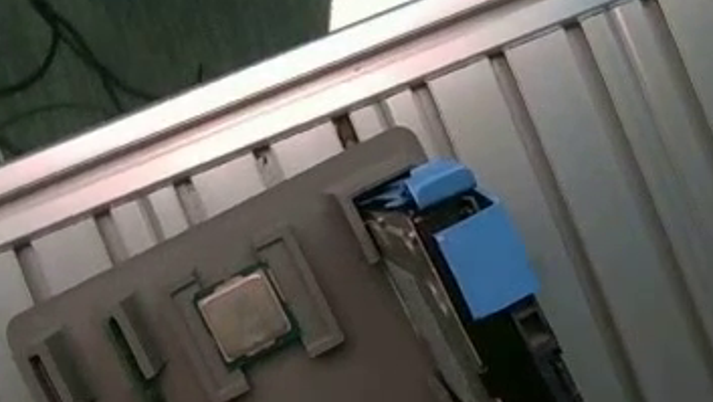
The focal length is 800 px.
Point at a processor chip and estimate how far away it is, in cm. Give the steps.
Location: (243, 314)
Edge pixels: (210, 333), (279, 298)
Span in pixels = sqrt((279 - 210)^2 + (333 - 298)^2) = 77 px
Real span ≈ 3.4 cm
Distance from the camera = focal length * real span / span in pixels = 800 * 3.4 / 77 = 35.3 cm
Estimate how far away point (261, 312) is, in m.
0.352
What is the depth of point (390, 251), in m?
0.294
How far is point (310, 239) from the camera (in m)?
0.363
